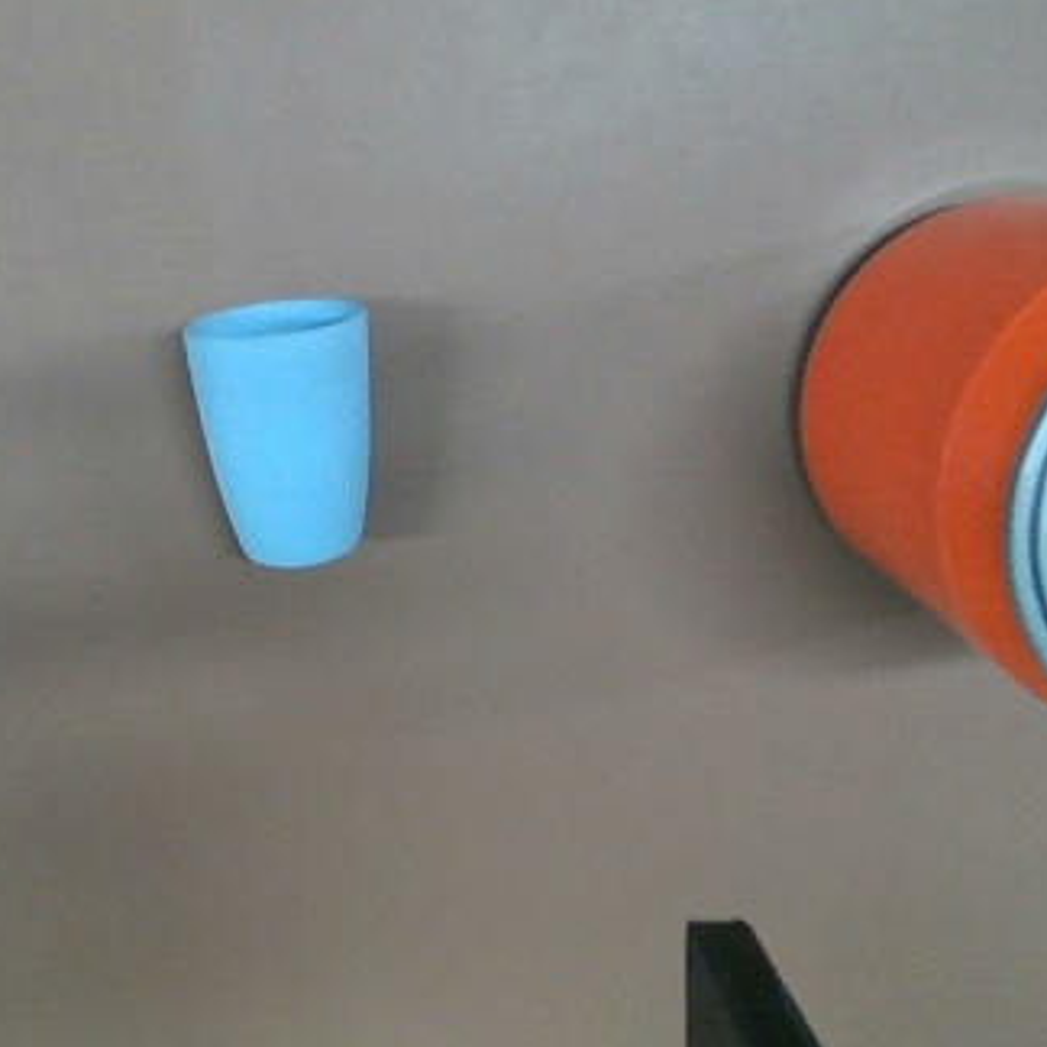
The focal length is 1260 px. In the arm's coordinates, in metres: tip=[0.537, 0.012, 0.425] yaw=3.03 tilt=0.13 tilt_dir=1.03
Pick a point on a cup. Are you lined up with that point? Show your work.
Cup: pixel (282, 370)
Spot straight below the gripper: (420, 398)
Gap right in the image ~ -0.054 m
Gap up in the image ~ 0.024 m
Image right, in the arm's axes = (cos(yaw), sin(yaw)) = (cos(3.03), sin(3.03)) = (-0.994, 0.111)
Image up, in the arm's axes = (-sin(yaw), cos(yaw)) = (-0.111, -0.994)
Move = gap right * image right + gap up * image up = -0.054 * (-0.994, 0.111) + 0.024 * (-0.111, -0.994) = (0.051, -0.030) m
Goal = tip + move = (0.537, 0.012) + (0.051, -0.030) = (0.588, -0.018) m
Distance to move = sqrt(0.051**2 + (-0.030)**2) = 0.059 m
Lined up (within 0.02 m)? 0.059 >= 0.02, so no
